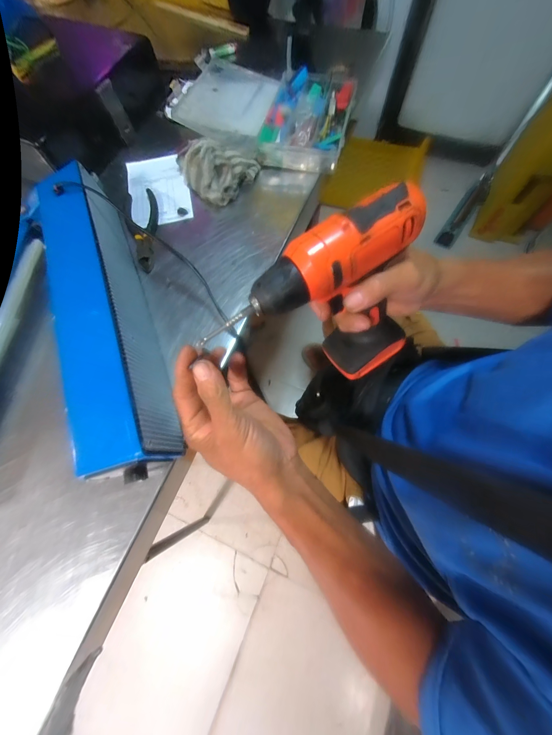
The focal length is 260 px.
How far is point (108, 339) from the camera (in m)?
0.263
